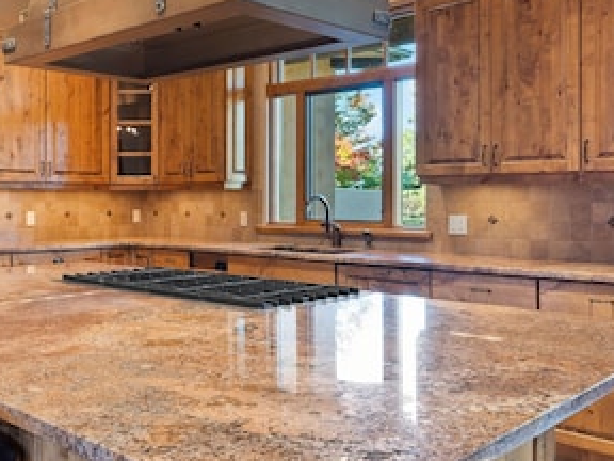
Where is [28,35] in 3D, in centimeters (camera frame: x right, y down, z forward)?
(-97, -68, 236)

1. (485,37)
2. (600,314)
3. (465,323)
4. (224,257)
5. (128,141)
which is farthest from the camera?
(128,141)

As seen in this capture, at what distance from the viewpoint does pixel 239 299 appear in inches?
83.6

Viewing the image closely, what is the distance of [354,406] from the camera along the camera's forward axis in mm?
1139

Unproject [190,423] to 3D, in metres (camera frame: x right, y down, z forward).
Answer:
(-0.17, 0.28, 1.03)

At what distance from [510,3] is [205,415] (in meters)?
3.35

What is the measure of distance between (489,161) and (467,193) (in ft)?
1.53

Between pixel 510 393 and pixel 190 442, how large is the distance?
22.2 inches

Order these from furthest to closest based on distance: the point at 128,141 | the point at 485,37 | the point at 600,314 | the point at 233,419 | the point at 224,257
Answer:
the point at 128,141
the point at 224,257
the point at 485,37
the point at 600,314
the point at 233,419

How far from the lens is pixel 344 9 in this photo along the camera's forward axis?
6.81 feet

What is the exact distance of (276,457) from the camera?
904mm

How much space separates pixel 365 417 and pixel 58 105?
4.71 m

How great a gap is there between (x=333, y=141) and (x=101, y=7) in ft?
10.1

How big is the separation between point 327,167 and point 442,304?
293cm

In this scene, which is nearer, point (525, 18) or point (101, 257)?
point (525, 18)

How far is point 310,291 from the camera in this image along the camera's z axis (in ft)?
7.82

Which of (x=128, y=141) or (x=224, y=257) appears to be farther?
(x=128, y=141)

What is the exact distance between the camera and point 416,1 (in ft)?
13.8

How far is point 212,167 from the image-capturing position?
5.22m

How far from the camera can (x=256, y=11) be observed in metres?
1.84

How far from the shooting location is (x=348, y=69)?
4.87m

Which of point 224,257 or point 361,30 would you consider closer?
point 361,30

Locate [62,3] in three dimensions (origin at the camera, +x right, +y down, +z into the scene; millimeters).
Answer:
(-812, -756, 2270)
